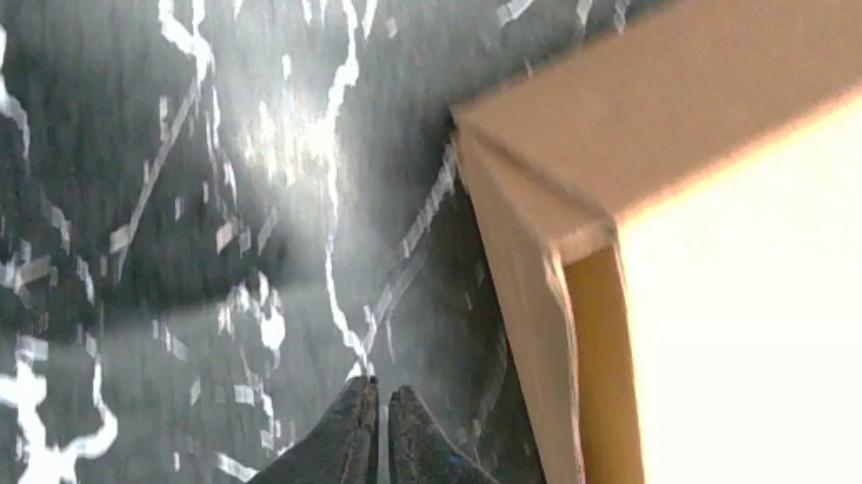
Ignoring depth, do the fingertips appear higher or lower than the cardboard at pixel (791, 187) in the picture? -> In the picture, the fingertips appear lower than the cardboard at pixel (791, 187).
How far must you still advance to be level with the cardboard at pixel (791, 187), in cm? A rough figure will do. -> Along where the gripper points, the separation between its tips and the cardboard at pixel (791, 187) is 2 centimeters.
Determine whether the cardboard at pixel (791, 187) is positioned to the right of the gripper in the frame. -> yes
